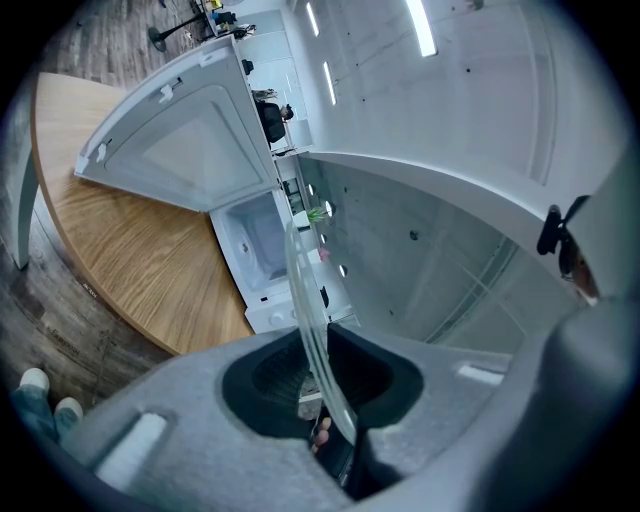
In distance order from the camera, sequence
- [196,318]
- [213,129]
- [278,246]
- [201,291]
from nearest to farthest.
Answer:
[213,129] → [196,318] → [201,291] → [278,246]

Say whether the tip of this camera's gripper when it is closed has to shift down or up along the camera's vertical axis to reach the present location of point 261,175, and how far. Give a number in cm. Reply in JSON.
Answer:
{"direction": "up", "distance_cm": 23.2}

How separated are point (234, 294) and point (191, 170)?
0.364m

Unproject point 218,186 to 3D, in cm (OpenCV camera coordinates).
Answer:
(-22.4, -14.9, 28.8)

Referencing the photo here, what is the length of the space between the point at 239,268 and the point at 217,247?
95mm

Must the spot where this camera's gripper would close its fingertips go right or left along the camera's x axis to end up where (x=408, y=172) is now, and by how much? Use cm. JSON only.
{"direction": "right", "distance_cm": 84.9}

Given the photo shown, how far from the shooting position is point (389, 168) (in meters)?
1.465

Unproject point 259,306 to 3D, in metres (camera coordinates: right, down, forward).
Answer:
(-0.183, 0.166, 0.439)

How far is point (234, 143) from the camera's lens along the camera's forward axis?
0.185 metres

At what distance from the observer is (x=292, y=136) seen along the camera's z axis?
3920mm

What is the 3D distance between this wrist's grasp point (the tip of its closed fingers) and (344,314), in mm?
6243

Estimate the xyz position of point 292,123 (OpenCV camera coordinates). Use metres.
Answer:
(-0.786, -3.906, 3.714)

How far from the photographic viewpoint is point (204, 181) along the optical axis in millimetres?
245

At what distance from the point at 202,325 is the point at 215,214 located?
30.4 cm

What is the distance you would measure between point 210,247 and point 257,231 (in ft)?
0.964

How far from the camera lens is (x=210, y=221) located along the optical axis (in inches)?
16.10

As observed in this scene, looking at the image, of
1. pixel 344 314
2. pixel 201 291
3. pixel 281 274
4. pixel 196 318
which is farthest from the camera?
pixel 344 314

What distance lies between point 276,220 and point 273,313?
406mm

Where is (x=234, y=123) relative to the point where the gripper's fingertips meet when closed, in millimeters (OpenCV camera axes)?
(-117, -221, 35)

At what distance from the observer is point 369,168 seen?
1839 millimetres

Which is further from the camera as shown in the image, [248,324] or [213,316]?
[248,324]

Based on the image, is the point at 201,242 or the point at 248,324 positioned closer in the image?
the point at 201,242

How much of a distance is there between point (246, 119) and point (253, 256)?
534 mm

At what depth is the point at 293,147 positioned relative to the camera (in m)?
4.099

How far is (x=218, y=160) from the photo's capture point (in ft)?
0.677

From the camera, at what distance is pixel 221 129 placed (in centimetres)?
14.5

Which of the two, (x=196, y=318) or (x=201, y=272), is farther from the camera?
(x=201, y=272)
